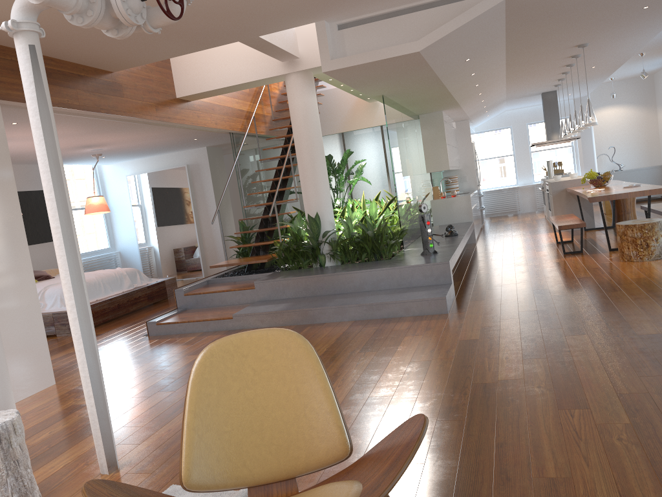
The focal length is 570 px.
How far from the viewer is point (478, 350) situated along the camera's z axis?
387cm

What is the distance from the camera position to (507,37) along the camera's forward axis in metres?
6.01

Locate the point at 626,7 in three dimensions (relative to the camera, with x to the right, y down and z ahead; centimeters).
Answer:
(283, -231, 550)

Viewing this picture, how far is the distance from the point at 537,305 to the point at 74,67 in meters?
4.63

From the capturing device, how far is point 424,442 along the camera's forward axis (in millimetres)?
2629

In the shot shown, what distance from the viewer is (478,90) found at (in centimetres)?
864

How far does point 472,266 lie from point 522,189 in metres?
7.62

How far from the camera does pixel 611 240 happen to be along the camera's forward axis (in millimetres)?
7776

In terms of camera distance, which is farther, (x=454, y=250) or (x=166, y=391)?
(x=454, y=250)

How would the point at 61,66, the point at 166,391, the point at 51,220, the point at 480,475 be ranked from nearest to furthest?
the point at 480,475 → the point at 51,220 → the point at 166,391 → the point at 61,66

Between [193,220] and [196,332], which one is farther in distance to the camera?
[193,220]

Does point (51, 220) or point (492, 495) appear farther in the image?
point (51, 220)

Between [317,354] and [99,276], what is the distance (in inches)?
254

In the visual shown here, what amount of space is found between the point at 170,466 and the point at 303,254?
153 inches

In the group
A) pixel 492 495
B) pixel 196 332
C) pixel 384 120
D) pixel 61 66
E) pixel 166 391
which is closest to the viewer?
pixel 492 495

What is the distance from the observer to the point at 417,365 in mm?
3745

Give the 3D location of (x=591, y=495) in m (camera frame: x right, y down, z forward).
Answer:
(0.92, 0.87, 2.03)

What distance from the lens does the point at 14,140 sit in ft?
22.3

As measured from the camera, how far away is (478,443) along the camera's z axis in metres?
2.54

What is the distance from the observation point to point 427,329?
15.1ft

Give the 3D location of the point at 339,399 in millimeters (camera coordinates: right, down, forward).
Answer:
(47, 879, 3337)

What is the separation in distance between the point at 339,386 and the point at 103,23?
240cm

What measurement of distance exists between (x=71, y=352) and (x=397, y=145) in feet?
14.9
